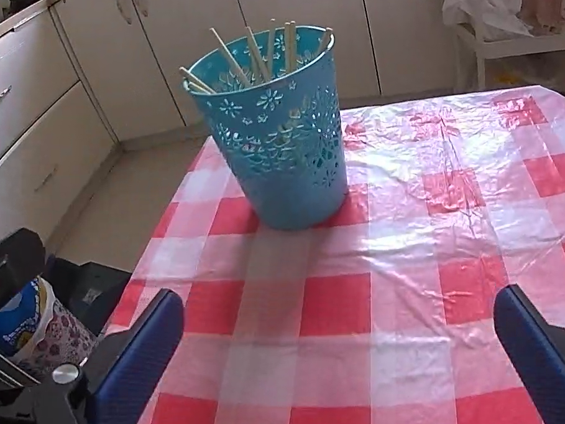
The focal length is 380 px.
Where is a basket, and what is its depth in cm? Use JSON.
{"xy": [275, 143], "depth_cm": 28.9}
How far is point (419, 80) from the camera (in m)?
1.18
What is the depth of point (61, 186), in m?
1.13
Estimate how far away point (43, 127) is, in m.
1.05
